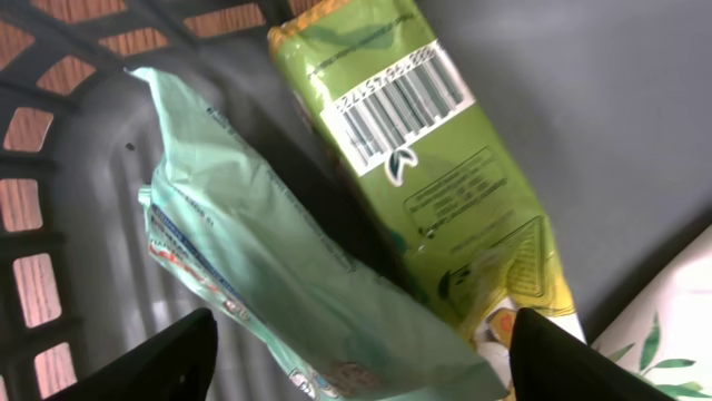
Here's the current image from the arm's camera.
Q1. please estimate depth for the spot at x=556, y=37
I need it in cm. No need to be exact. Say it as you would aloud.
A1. fourteen centimetres

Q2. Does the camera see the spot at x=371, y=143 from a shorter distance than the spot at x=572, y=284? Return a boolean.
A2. true

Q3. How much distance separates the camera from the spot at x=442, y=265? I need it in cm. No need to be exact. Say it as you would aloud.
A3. nine centimetres

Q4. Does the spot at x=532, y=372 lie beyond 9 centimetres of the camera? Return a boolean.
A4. false

